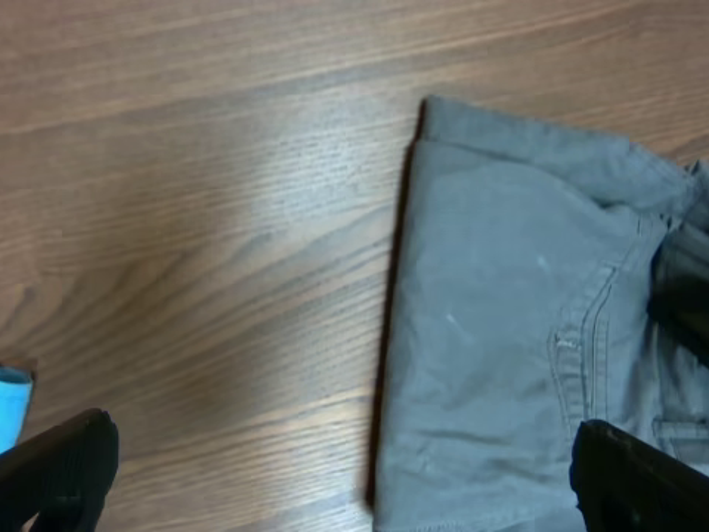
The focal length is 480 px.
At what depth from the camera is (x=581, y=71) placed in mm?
344

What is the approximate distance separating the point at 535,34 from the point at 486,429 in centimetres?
28.5

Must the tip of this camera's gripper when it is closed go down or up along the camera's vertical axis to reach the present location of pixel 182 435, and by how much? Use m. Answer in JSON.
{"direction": "down", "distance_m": 0.078}

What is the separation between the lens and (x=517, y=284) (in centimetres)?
34.3

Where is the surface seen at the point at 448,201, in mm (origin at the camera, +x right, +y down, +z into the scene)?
(63, -43, 324)

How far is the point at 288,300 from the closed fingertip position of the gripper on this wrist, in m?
0.228

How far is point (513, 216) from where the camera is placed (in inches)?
13.09

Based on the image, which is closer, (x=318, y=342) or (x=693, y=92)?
(x=318, y=342)

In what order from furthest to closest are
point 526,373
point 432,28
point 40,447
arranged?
point 526,373 > point 432,28 > point 40,447

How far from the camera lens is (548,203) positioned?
0.335 m

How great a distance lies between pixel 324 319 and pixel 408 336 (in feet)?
0.194

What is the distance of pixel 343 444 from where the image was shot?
337 millimetres

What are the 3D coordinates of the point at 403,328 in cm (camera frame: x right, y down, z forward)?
(3.4, 4.3, 32.8)

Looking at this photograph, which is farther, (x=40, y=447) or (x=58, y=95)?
(x=58, y=95)

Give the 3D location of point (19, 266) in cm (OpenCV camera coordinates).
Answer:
(-20.3, 0.1, 28.5)

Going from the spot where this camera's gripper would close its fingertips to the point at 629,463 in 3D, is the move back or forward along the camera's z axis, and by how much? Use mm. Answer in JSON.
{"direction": "back", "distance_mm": 17}

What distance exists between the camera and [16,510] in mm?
67

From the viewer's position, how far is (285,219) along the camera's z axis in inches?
12.34

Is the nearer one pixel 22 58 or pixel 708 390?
pixel 22 58

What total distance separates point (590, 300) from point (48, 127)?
38.0 centimetres

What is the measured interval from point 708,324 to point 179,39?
1.276 ft

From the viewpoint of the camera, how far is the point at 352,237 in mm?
323

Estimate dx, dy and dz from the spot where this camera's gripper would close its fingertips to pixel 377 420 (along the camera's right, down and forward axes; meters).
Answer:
(0.019, 0.076, 0.245)

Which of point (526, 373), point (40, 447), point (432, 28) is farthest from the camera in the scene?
point (526, 373)

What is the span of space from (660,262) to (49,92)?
1.423ft

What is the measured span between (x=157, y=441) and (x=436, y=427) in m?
0.193

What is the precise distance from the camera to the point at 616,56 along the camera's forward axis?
34.8 centimetres
